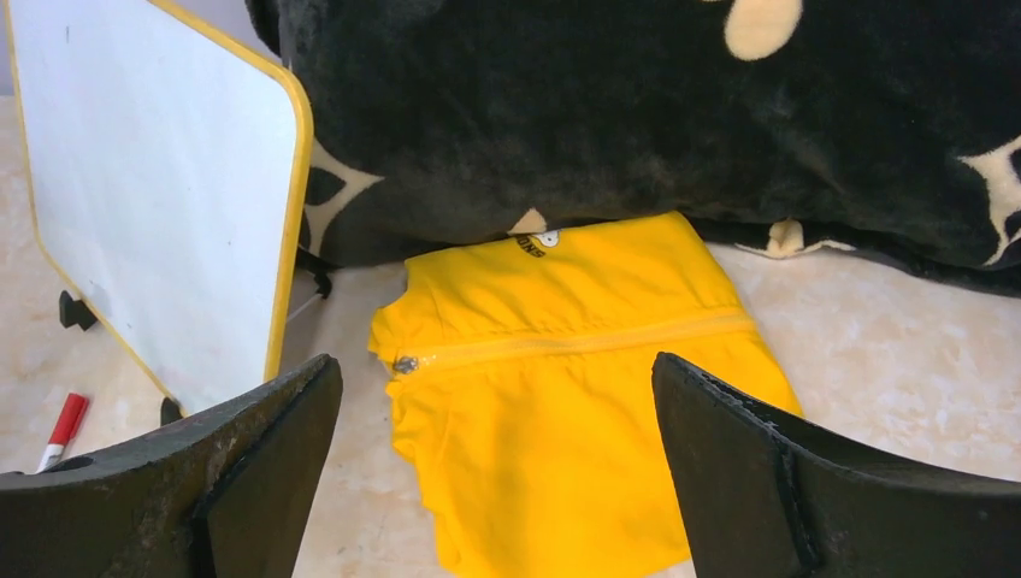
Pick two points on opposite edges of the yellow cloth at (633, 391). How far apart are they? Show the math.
True span ≈ 26.6 cm
Edge pixels: (395, 448), (772, 358)
Span in pixels = √((772 − 395)² + (448 − 358)²) = 388 px
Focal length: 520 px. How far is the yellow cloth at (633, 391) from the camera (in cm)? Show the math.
Distance = focal length × true span / span in pixels = 520 × 26.6 / 388 = 35.6 cm
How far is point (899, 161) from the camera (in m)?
0.348
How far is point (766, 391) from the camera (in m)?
0.357
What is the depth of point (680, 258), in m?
0.410
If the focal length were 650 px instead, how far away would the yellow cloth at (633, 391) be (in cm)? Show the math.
Distance = focal length × true span / span in pixels = 650 × 26.6 / 388 = 44.6 cm
